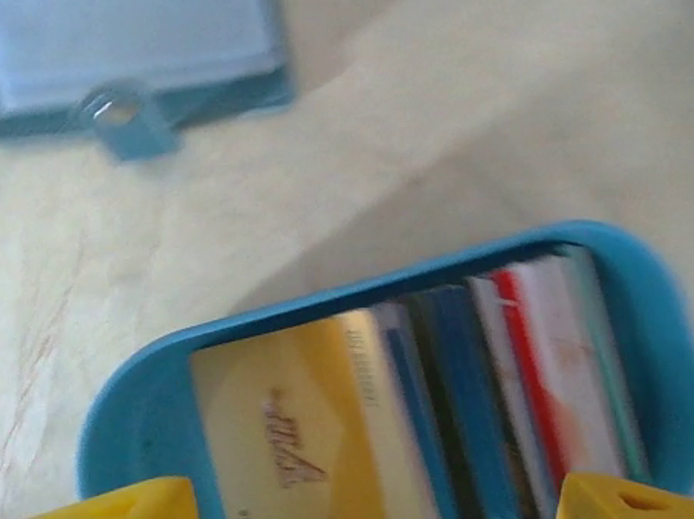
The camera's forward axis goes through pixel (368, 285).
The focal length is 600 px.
The credit cards's position minus the fingertip position, in camera axes x forward, y right, z down, units of cm: what is it? (9.8, 1.1, 1.3)
